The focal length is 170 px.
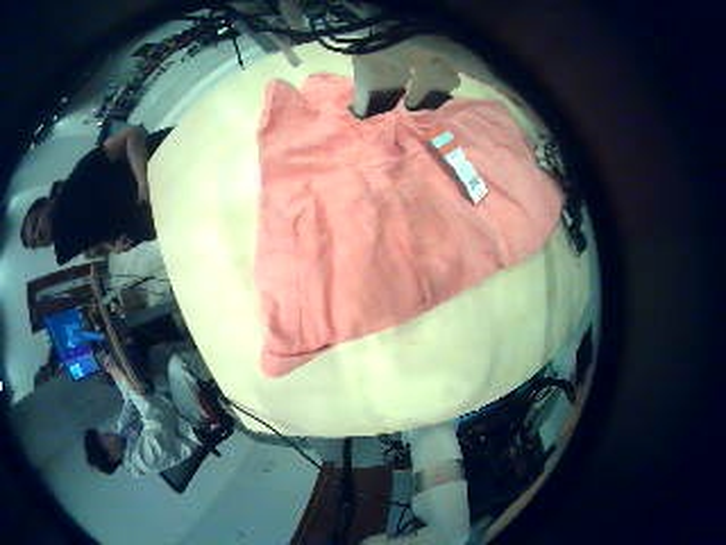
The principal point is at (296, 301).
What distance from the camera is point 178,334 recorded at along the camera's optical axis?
1.65m

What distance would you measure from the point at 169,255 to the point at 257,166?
0.26 m

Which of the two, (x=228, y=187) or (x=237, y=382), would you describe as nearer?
(x=228, y=187)

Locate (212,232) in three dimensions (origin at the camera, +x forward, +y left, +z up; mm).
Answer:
(247, 137, 113)

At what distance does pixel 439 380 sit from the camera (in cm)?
18.5

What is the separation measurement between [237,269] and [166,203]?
0.806ft

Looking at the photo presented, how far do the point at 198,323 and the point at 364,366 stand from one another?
31.4 centimetres

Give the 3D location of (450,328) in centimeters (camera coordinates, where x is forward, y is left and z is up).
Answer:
(16.6, -19.5, -3.3)

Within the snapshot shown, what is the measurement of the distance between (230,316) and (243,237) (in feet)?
0.44

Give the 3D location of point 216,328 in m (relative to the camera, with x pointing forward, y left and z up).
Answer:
(0.298, 0.150, -0.049)

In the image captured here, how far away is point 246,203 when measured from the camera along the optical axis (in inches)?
8.42

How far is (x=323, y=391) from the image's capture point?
25.5cm

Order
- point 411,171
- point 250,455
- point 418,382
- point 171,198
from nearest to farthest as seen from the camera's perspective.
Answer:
point 411,171, point 418,382, point 171,198, point 250,455

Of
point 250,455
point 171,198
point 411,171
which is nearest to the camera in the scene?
point 411,171

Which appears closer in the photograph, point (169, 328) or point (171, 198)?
point (171, 198)

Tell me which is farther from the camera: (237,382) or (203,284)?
(237,382)

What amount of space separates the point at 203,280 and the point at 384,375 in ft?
1.09

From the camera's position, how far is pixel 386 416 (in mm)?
229

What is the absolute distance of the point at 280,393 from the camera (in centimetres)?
28.9

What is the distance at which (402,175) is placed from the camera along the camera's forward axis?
0.12 meters

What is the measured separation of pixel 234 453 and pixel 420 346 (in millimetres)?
2203

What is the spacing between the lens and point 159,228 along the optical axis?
294mm

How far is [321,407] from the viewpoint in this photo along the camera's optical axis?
267 mm
